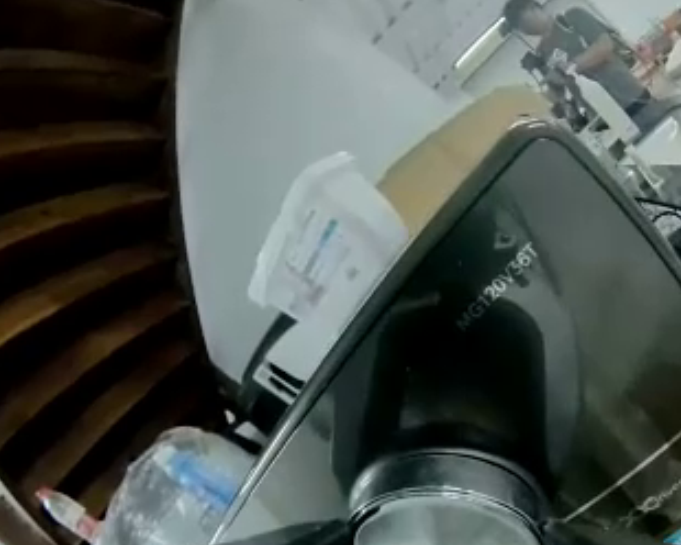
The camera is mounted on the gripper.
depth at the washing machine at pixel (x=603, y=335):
61 mm
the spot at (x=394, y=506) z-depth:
69 mm
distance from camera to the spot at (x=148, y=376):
1602 mm
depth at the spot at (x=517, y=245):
66 mm
